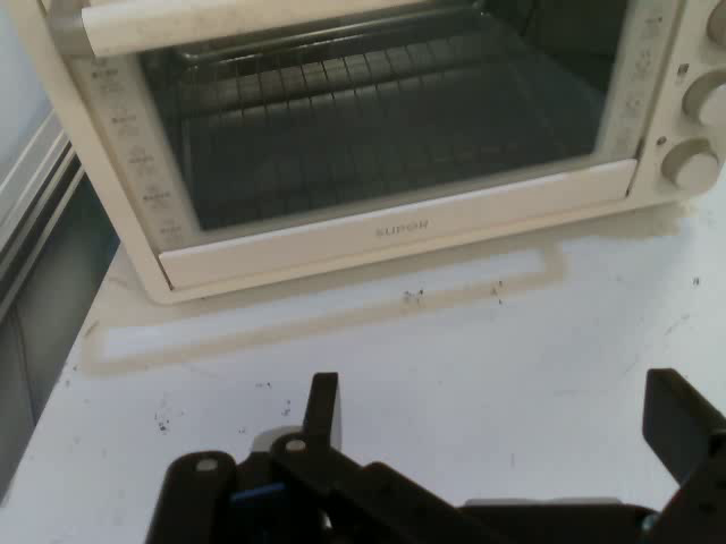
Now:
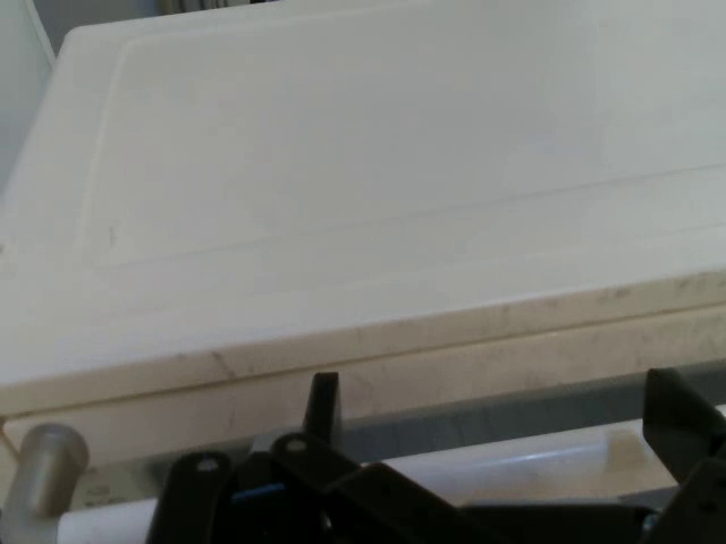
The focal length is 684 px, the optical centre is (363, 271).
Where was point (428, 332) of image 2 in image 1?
out of view
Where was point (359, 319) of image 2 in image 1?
out of view
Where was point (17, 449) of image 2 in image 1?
[45, 9]
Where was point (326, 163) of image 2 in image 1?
out of view
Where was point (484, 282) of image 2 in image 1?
out of view
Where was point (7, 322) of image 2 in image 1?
out of view
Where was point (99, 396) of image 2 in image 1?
out of view
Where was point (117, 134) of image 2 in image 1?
out of view
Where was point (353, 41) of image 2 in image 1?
out of view
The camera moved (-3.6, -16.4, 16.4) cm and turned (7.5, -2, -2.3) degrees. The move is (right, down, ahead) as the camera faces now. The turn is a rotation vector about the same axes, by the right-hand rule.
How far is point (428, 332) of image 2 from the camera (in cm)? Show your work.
Match in image 1: out of view, so can't triangulate
Estimated depth ≈ 24.0 cm
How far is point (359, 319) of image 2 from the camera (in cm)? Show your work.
Match in image 1: out of view, so can't triangulate
Estimated depth ≈ 23.6 cm
